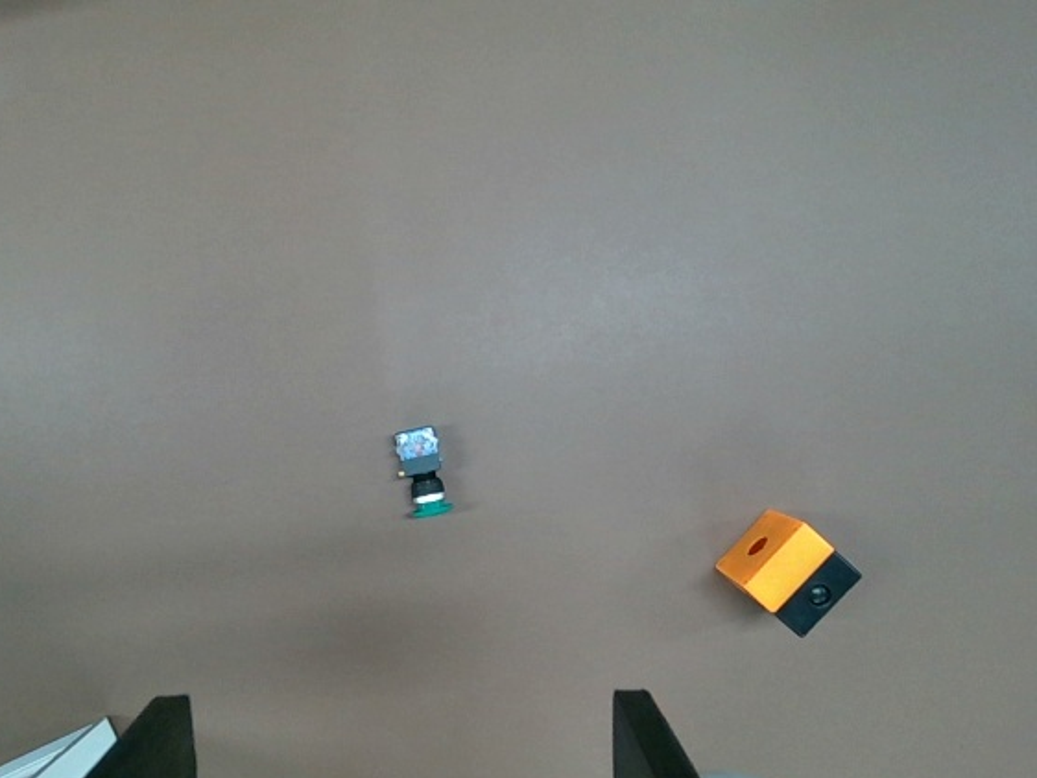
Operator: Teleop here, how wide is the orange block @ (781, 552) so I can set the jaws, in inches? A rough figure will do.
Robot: I'd say 3 inches.
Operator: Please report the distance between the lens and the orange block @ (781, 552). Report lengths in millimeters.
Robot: It's roughly 568 millimeters from the lens.
